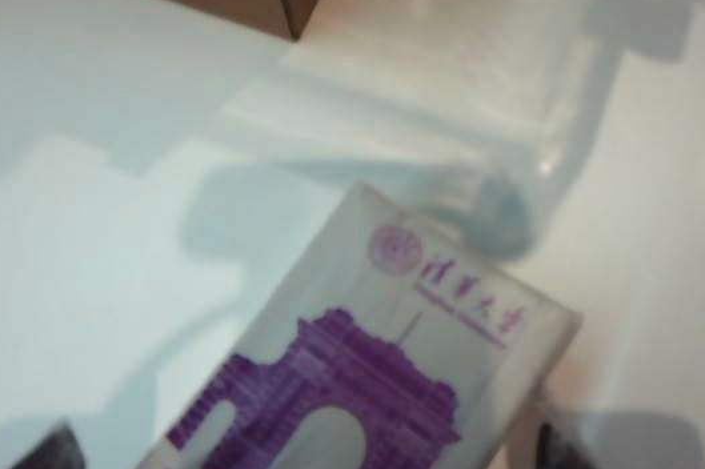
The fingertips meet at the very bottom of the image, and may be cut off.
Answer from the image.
how much sideways and how much vertical for the gripper to target the pack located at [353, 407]
Answer in cm. 0.7 cm right; 0.0 cm up
How far ahead of your fingertips is the pack, counting only the way the gripper faces? Answer in cm. roughly 0.8 cm
